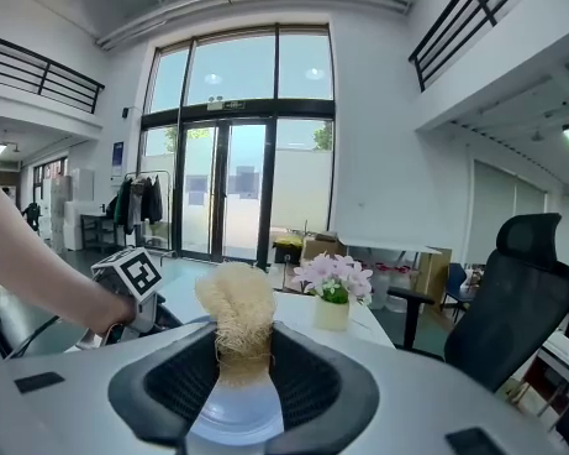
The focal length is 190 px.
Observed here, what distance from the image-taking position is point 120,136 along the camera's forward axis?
2420mm

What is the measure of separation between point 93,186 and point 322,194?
4.446m

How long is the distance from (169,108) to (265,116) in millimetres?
1839

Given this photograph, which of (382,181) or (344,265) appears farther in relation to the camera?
(382,181)

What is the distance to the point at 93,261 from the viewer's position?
2.004 metres

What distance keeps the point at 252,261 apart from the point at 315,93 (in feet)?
9.445

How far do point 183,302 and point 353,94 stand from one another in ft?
10.304

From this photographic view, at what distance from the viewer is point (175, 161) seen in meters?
2.716

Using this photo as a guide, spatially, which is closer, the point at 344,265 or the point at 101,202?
the point at 344,265

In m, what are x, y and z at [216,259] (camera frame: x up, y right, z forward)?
(-0.527, -1.112, 2.911)

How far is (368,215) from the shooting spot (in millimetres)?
2525

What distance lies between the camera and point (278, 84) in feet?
8.633

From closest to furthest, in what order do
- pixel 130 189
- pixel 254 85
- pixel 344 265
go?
pixel 344 265, pixel 130 189, pixel 254 85

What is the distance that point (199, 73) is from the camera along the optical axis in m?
2.601

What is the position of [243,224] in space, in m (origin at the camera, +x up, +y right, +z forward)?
(0.050, -0.633, 2.862)

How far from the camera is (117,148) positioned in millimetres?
2445

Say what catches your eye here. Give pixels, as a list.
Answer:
- plate (231,416)
- sponge (240,312)

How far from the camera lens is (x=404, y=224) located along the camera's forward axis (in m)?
2.512
